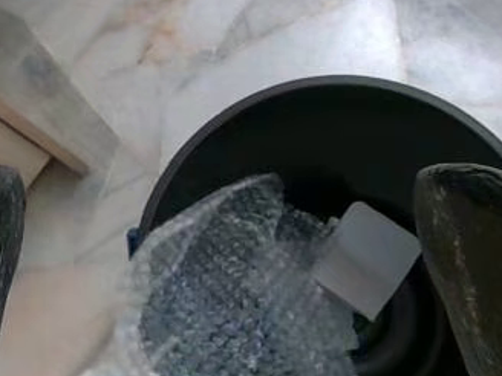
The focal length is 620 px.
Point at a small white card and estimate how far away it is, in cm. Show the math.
Location: (369, 259)
Edge pixels: (338, 295), (391, 218)
Size in pixels = sqrt((391 - 338)^2 + (295 - 218)^2) = 93 px
Physical size: about 10.0 cm
Depth = focal length * physical size / size in pixels = 620 * 10.0 / 93 = 66.7 cm
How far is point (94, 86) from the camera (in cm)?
87.8
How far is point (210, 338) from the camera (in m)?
0.456
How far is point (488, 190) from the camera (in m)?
0.083
